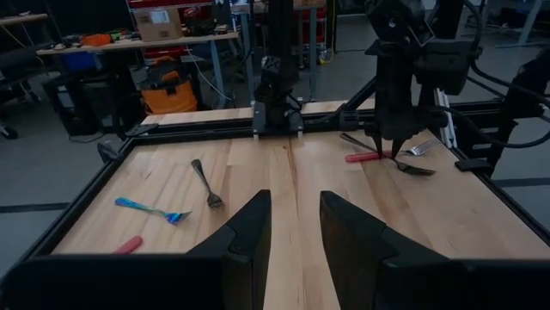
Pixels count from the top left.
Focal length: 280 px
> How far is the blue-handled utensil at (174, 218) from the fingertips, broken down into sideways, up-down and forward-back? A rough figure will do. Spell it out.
Left: eighteen centimetres, down: twenty centimetres and forward: thirty-one centimetres.
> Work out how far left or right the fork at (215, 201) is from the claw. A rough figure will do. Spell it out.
Left: twelve centimetres.
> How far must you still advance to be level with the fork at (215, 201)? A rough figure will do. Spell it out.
Thirty-four centimetres.
